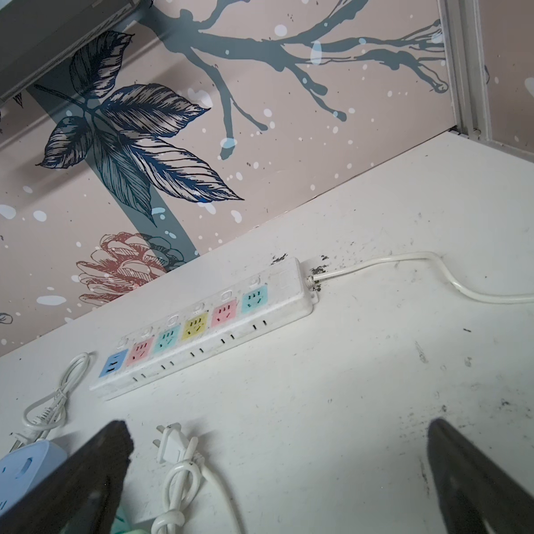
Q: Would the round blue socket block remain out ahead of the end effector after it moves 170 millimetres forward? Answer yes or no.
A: no
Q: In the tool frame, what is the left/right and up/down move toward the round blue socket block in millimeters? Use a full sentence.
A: Pointing the fingers straight at the round blue socket block calls for a shift of 266 millimetres left and 239 millimetres down.
